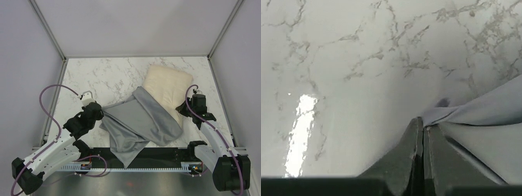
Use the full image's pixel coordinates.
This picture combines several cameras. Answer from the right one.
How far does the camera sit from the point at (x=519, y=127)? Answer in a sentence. That's 26 centimeters.
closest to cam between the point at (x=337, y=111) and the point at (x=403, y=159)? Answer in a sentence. The point at (x=403, y=159) is in front.
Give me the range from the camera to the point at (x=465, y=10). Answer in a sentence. It's 28 centimeters away.
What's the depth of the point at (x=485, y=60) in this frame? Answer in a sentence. That's 28 centimeters.
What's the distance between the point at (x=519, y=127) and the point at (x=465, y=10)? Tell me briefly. 12 centimeters or so.
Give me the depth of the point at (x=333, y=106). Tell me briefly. Estimated at 27 centimeters.
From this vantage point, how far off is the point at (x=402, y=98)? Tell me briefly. 27 centimeters.
